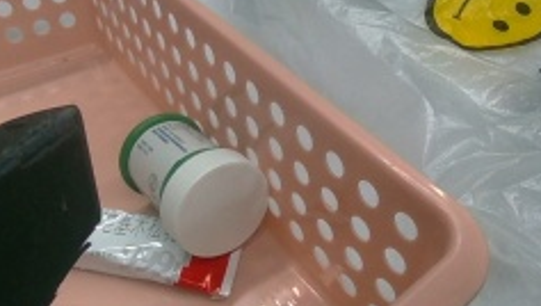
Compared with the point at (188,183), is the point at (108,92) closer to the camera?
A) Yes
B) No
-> B
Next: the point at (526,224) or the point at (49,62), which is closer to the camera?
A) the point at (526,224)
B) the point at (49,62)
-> A
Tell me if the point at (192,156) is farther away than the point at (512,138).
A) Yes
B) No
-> B
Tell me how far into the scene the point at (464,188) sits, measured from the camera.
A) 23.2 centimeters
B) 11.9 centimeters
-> A
